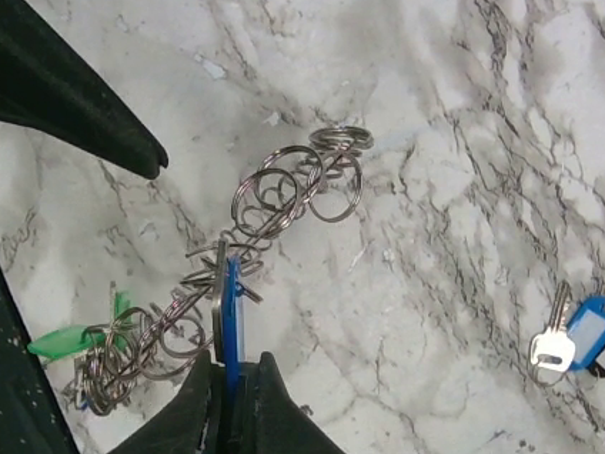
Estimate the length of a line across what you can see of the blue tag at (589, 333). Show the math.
Real size ≈ 2.4 cm
Opposite edges: (571, 319), (604, 344)
Size in pixels = √((604 − 571)² + (344 − 319)²) = 41 px
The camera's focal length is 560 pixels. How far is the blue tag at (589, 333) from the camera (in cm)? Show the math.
Depth = focal length × real size ÷ size in pixels = 560 × 2.4 ÷ 41 = 32.8 cm
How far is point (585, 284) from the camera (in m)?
0.327
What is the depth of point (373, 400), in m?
0.339
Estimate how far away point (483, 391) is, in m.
0.339
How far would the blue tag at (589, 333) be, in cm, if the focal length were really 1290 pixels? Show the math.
Depth = focal length × real size ÷ size in pixels = 1290 × 2.4 ÷ 41 = 75.5 cm
